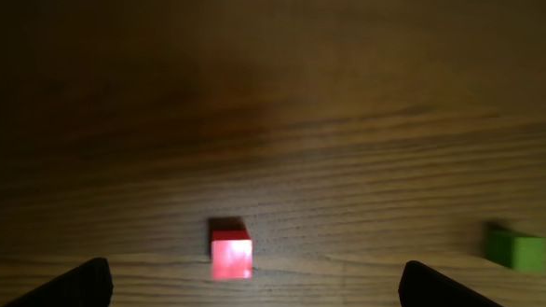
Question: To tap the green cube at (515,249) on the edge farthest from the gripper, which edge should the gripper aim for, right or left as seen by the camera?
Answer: right

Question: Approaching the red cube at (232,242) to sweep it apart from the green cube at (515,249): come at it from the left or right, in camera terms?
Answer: right

